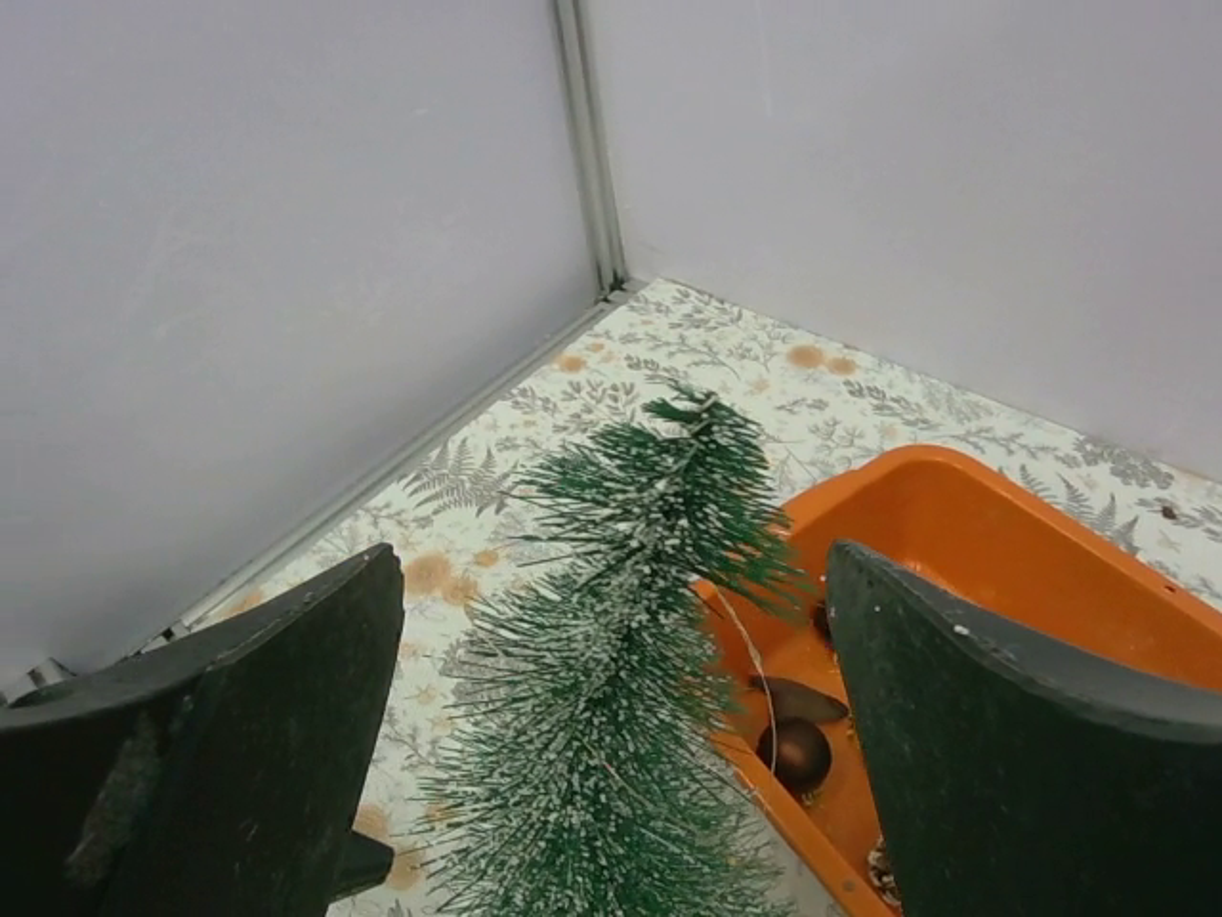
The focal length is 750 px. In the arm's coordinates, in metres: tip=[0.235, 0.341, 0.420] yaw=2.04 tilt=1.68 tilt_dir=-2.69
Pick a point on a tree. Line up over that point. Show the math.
Tree: at (583, 788)
Spot straight below the gripper: (644, 695)
Gap right in the picture ~ -0.020 m
Gap up in the picture ~ -0.011 m
Picture right, in the arm's axes = (cos(yaw), sin(yaw)) = (cos(2.04), sin(2.04)) = (-0.452, 0.892)
Picture up, in the arm's axes = (-sin(yaw), cos(yaw)) = (-0.892, -0.452)
Move = gap right * picture right + gap up * picture up = -0.020 * (-0.452, 0.892) + (-0.011) * (-0.892, -0.452) = (0.019, -0.013) m
Goal = tip + move = (0.235, 0.341) + (0.019, -0.013) = (0.254, 0.328) m
Distance to move = sqrt(0.019**2 + (-0.013)**2) = 0.023 m
Lined up already (within 0.02 m)? 0.023 >= 0.02, so no
